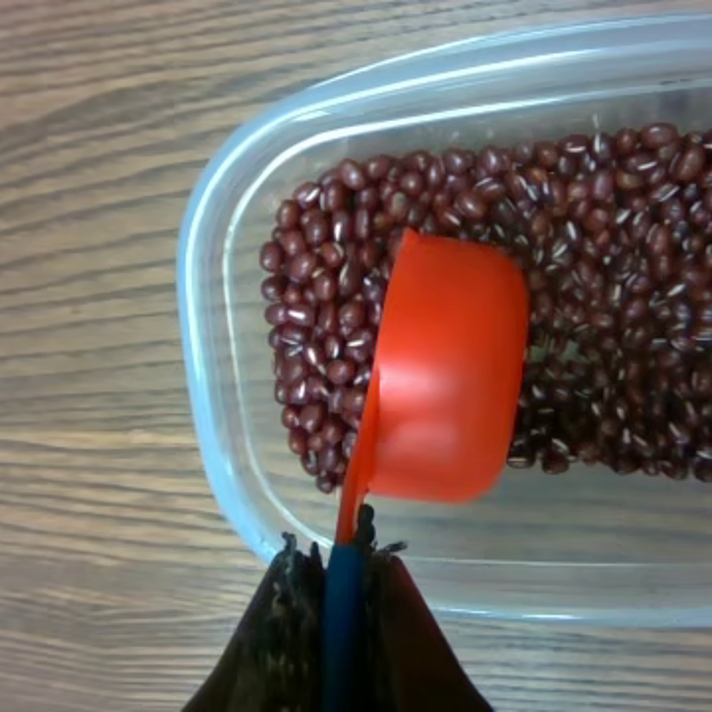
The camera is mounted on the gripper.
Along its longest axis, how long is the orange scoop seen at 436,424? Answer in centimeters.
5.8

Tell me: the orange scoop seen at 436,424 or the bowl seen at 590,544, which is nearer the camera?
orange scoop

Looking at the picture, what's the actual width of the orange scoop seen at 436,424? Answer in centimeters.
3.2

Compute the norm of the vector from the orange scoop seen at 436,424 to the bowl seen at 590,544. Answer in centimeters.
11.0

